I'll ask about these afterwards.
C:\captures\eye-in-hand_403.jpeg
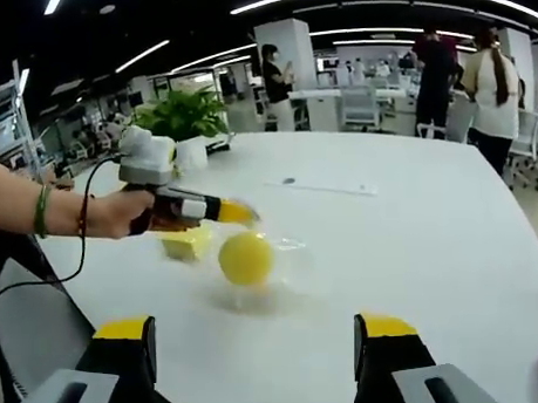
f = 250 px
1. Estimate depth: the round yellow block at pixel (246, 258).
32.6 cm
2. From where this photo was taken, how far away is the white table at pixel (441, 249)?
36.3 cm
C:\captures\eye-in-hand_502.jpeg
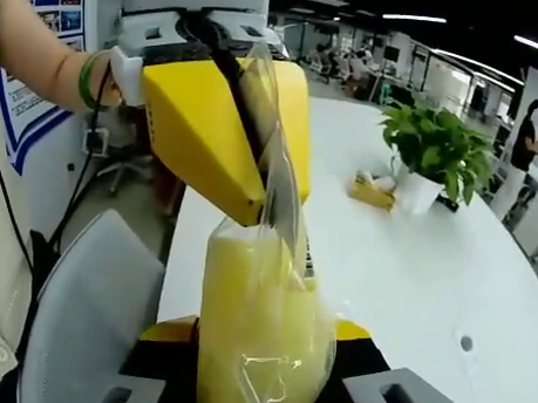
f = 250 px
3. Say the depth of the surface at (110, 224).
33.4 cm
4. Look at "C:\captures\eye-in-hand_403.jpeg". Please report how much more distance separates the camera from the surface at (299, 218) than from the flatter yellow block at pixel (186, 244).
8.8 cm
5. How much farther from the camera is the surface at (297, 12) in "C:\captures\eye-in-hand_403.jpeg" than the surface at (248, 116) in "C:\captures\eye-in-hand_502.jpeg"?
419.7 cm
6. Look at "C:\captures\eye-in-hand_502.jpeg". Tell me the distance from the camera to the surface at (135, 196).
178.2 cm
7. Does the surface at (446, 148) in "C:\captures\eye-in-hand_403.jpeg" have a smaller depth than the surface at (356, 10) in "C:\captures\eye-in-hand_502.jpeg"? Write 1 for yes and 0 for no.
1
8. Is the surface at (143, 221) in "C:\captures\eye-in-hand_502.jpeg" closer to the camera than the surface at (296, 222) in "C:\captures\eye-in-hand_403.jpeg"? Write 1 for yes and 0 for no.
0
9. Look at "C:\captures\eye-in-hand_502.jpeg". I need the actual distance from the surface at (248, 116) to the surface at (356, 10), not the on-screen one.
634.9 cm
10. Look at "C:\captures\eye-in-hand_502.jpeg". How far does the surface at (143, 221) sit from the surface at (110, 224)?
139.9 cm
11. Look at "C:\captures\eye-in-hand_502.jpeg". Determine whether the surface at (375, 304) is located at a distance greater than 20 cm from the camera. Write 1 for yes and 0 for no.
1
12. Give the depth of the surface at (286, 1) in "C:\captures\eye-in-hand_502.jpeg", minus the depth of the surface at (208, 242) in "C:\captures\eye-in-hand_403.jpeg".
387.0 cm
